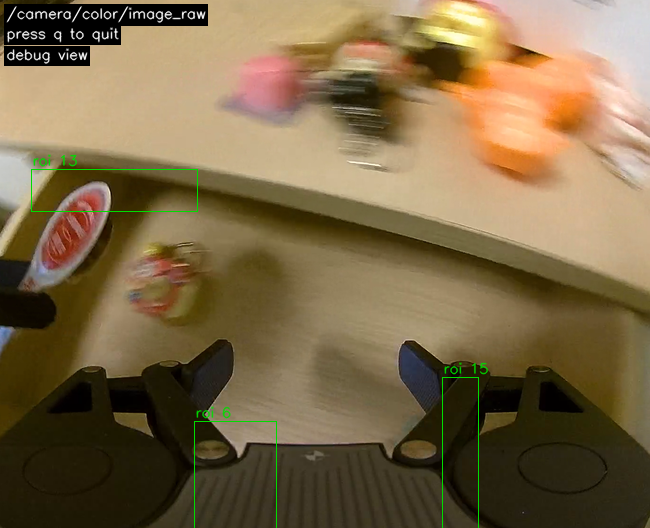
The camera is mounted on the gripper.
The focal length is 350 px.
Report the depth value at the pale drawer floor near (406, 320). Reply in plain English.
About 24 cm from the camera.
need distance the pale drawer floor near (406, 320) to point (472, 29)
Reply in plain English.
That's roughly 19 cm.
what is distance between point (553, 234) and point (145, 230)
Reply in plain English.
About 30 cm.
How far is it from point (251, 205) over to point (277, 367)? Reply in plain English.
Estimated: 13 cm.
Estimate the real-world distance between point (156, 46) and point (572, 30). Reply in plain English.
It's about 28 cm.
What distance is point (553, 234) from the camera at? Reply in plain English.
Close to 13 cm.
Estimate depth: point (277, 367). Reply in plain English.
Somewhere near 23 cm.
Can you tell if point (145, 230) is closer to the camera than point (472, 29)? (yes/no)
no
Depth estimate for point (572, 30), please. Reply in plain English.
Approximately 13 cm.
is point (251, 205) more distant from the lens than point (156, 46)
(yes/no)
yes
